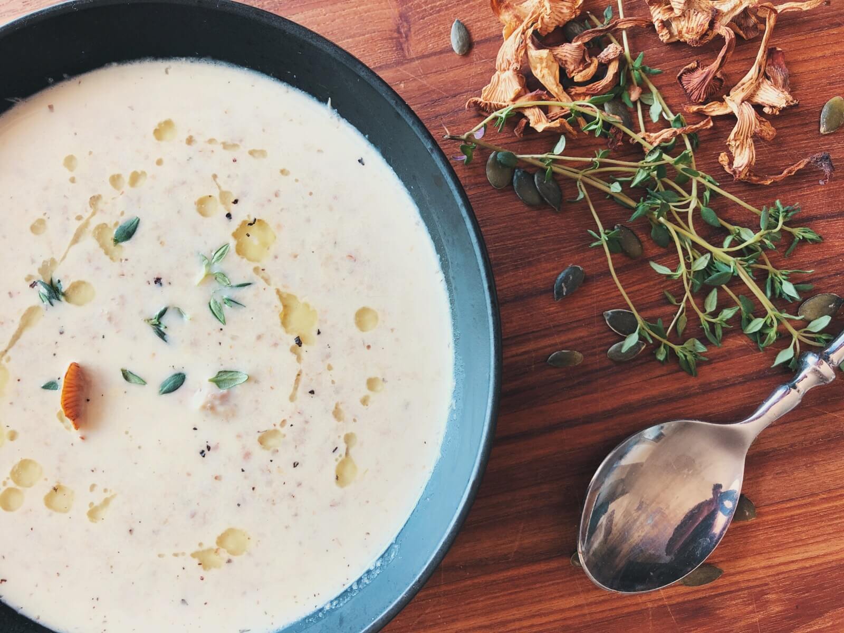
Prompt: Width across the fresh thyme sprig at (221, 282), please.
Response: 1.5 centimeters

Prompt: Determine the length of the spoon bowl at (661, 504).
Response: 6.4 centimeters

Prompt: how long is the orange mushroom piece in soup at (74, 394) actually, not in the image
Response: 1.8 centimeters

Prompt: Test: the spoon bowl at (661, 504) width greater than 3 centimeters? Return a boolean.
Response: true

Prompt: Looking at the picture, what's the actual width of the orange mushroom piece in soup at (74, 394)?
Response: 0.7 centimeters

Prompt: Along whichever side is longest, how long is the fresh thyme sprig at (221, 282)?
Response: 2.1 centimeters

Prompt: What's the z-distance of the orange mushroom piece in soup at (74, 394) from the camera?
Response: 24.7 centimeters

